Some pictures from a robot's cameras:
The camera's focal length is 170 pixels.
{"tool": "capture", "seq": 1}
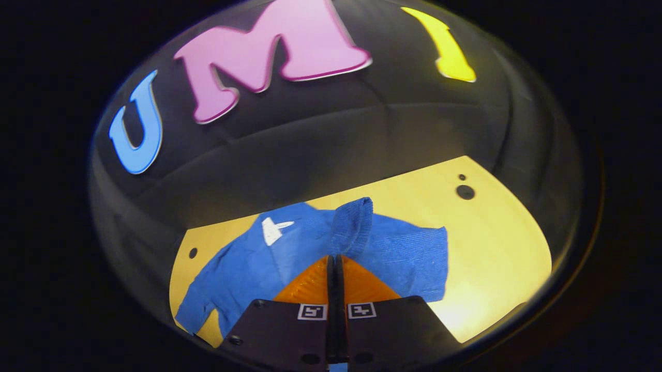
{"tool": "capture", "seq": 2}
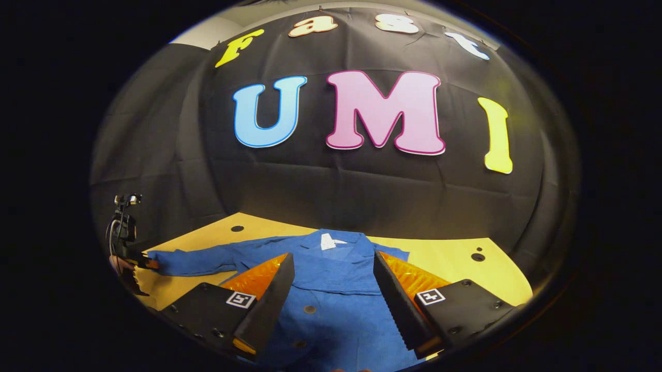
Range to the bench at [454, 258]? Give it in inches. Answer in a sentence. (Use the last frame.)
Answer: That's 14.4 in.
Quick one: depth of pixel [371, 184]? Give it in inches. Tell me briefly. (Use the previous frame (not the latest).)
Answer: About 16.1 in.
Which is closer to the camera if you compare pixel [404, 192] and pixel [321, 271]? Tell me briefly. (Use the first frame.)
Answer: Pixel [321, 271], it seems.
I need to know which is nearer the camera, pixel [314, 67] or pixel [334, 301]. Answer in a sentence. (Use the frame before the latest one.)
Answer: That would be pixel [334, 301].
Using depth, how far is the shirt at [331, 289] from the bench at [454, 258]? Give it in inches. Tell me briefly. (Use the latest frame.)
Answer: Close to 15.3 in.
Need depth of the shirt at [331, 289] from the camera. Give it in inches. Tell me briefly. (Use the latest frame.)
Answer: 11.2 in from the camera.
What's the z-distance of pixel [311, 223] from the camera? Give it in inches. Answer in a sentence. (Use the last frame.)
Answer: That's 24.7 in.
